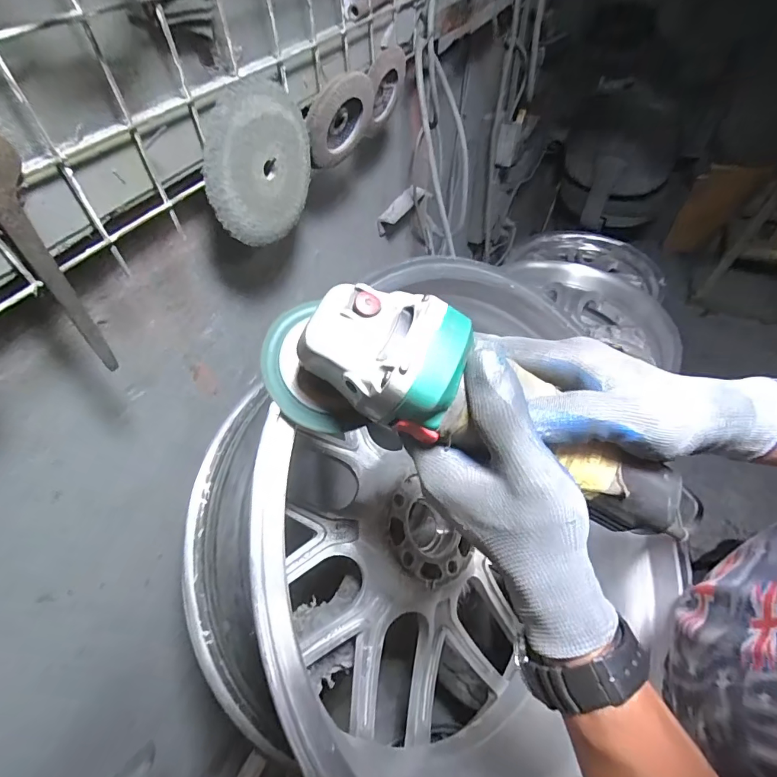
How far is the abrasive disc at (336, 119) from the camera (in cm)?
43.9
